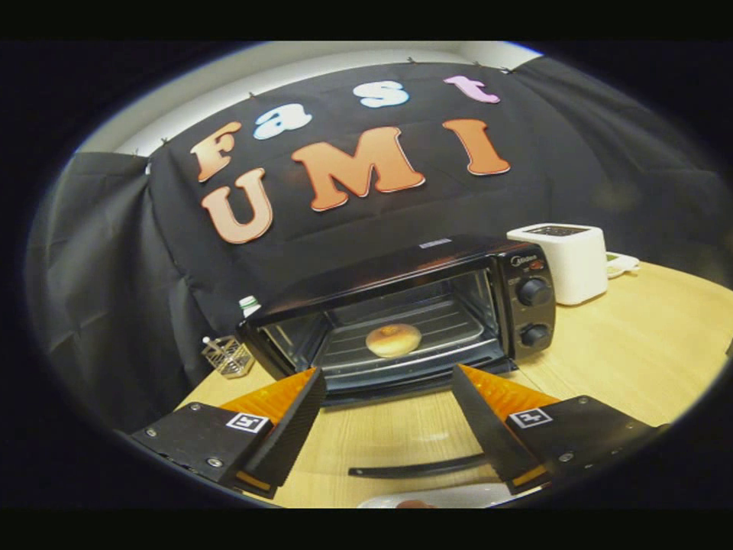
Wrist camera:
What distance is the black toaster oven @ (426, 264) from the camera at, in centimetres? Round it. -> 24 cm
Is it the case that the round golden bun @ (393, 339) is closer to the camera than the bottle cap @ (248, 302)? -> yes
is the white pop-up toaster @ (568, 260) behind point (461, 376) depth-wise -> yes
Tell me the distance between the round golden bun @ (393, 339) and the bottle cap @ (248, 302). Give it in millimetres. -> 336 mm
